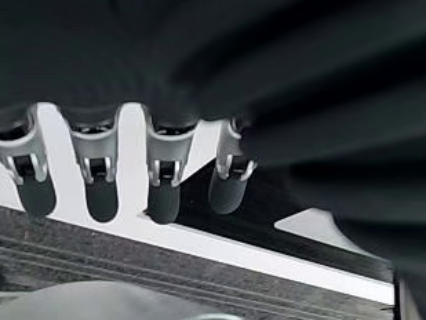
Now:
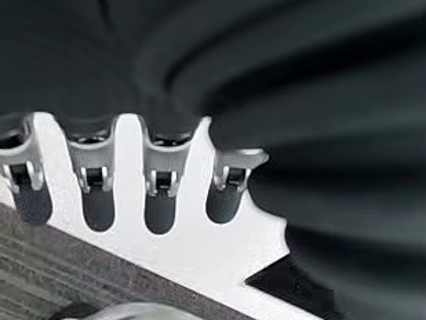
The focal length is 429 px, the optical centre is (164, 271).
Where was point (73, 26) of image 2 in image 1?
on the gripper
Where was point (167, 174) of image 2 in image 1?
moved
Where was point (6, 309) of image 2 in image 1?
out of view
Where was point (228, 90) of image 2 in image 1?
on the gripper
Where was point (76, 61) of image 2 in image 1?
on the gripper
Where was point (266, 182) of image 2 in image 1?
on the gripper
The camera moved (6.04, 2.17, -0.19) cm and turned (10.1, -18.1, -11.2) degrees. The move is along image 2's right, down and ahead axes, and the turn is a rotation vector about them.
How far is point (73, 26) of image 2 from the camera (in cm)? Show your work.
In image 1: it moves with the camera, so can't triangulate
Depth by eye ≈ 7.1 cm
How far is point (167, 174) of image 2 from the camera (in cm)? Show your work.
In image 1: it moved, so can't triangulate
Depth by eye ≈ 18.0 cm
